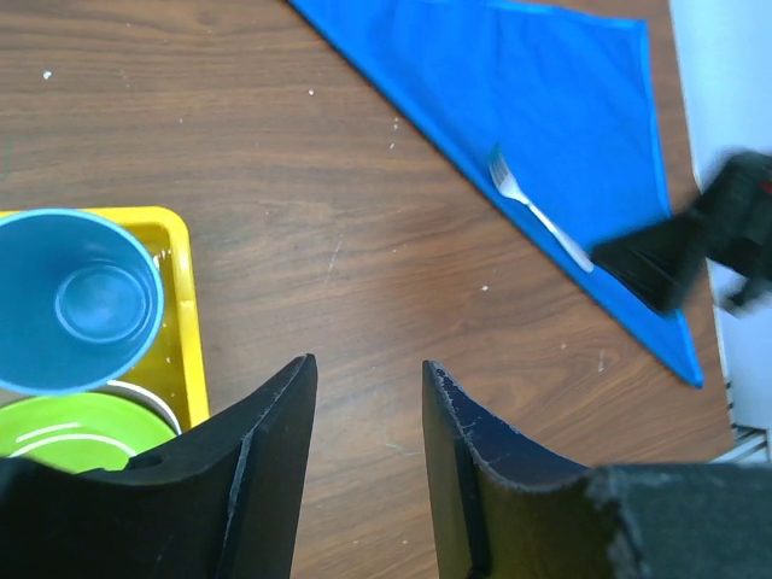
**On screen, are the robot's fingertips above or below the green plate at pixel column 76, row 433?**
Above.

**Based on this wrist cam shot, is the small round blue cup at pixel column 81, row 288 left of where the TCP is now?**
Yes.

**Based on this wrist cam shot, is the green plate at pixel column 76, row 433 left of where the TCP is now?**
Yes.

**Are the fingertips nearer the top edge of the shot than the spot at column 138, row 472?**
Yes.

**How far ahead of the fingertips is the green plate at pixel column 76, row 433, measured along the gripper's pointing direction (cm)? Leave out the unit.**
4.2

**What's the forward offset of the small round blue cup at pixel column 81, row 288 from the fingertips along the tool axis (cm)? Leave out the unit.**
14.1

